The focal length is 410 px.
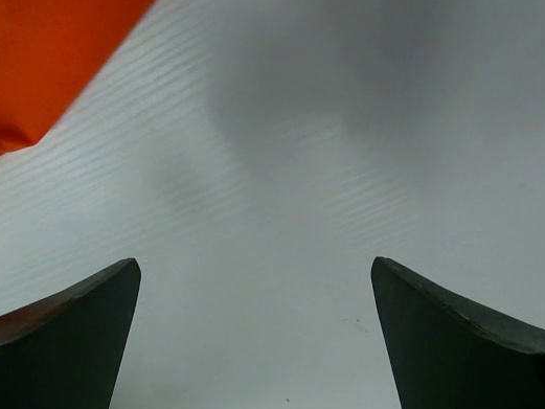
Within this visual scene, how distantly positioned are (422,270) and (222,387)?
18.3 cm

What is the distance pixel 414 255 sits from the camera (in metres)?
0.23

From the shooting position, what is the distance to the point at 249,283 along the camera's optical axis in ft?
0.82

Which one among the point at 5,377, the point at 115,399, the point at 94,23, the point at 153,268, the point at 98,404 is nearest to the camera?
the point at 5,377

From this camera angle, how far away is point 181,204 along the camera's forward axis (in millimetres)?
218

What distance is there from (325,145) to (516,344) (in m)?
0.14

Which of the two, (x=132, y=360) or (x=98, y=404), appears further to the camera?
(x=132, y=360)

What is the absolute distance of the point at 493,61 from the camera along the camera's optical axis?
0.17 m

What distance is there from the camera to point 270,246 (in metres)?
0.23

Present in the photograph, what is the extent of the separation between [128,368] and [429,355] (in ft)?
0.88

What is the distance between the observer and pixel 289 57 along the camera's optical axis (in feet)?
0.57

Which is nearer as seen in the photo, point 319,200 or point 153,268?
point 319,200

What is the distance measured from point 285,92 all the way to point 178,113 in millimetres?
50

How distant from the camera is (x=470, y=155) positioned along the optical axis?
19.8cm

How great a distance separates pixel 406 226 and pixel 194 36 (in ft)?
0.47

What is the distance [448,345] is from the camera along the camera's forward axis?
0.09 metres

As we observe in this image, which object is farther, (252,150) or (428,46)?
(252,150)

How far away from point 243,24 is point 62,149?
4.29 inches

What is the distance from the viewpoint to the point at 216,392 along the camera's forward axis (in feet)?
1.06

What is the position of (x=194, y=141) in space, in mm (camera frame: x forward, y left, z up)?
(197, 38, 30)

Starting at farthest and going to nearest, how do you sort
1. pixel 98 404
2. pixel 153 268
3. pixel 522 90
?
pixel 153 268 > pixel 522 90 > pixel 98 404

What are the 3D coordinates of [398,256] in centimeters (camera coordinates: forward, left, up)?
(23.5, -7.2, -3.0)

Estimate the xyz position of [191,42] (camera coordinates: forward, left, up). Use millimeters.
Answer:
(171, 34, 68)
